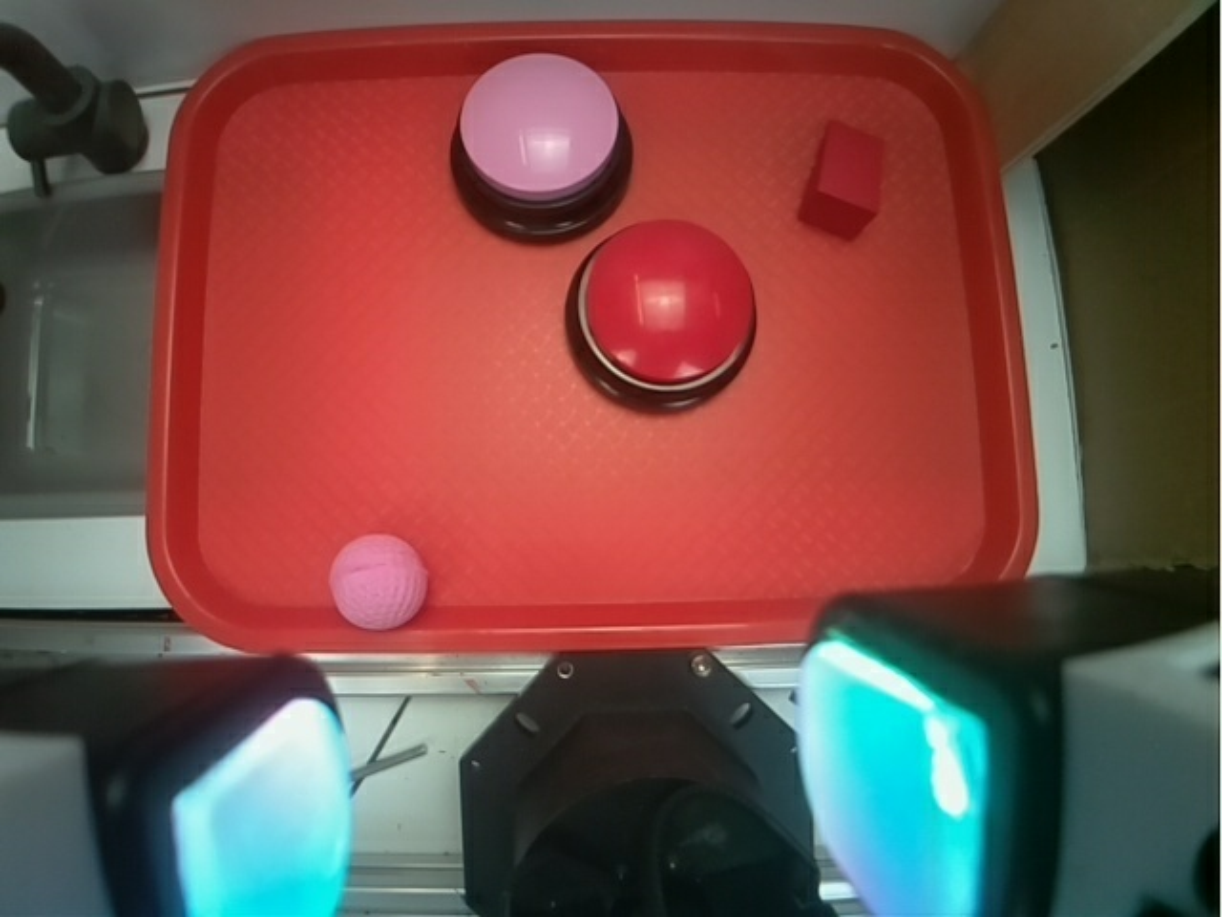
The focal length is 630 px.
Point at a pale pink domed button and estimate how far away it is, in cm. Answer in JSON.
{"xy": [541, 125], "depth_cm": 28.6}
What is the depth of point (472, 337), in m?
0.308
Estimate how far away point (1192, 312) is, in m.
0.242
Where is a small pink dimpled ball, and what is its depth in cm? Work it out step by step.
Position in the image: (379, 579)
Edges: (329, 583), (426, 583)
Size in the image = 426 - 329 = 97 px
Actual size ~ 4.1 cm
Distance from the camera = focal length * actual size / size in the image = 630 * 4.1 / 97 = 26.6 cm
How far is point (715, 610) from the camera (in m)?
0.291
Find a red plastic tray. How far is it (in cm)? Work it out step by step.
Position in the image: (344, 344)
Edges: (156, 340), (1019, 334)
Size in the image = sqrt((1019 - 156)**2 + (340 - 334)**2) = 863 px
Actual size ~ 42.1 cm
Distance from the camera = focal length * actual size / size in the image = 630 * 42.1 / 863 = 30.7 cm
